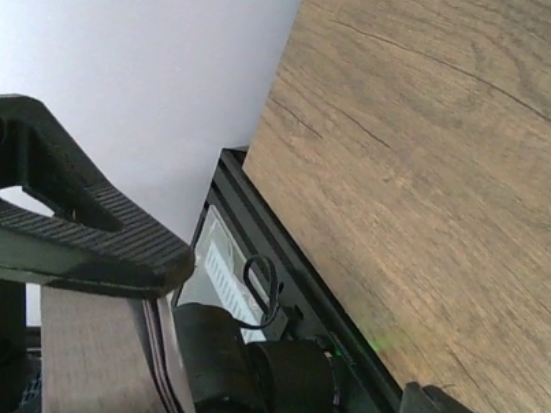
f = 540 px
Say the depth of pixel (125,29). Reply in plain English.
I'd say 51.3 cm.
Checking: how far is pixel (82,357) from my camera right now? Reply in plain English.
7.4 cm or so.
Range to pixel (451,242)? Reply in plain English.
About 32.4 cm from the camera.
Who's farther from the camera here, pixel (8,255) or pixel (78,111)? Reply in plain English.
The more distant is pixel (78,111).
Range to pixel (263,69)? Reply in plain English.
Depth: 59.4 cm.
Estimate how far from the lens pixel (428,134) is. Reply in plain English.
Around 34.7 cm.
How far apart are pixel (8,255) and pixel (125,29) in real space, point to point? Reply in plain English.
Somewhere around 46.9 cm.
